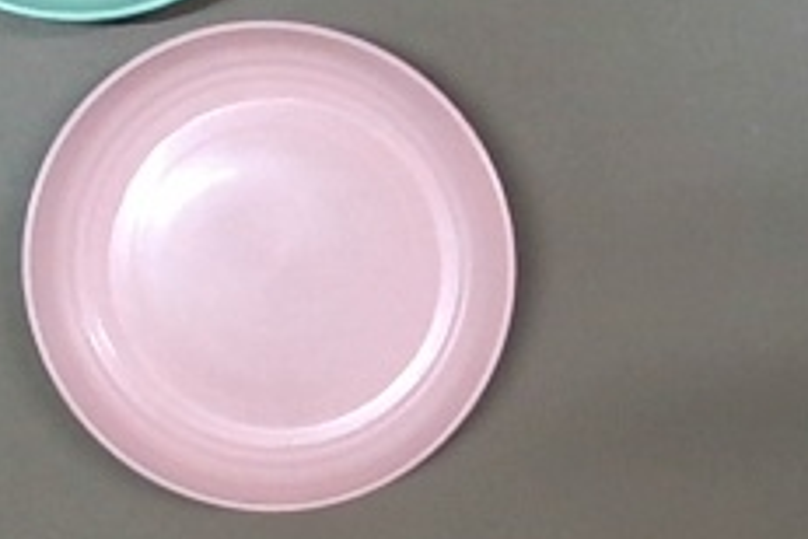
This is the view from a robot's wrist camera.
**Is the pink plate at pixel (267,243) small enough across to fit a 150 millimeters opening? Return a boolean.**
False

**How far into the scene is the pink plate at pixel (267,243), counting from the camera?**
0.570 meters

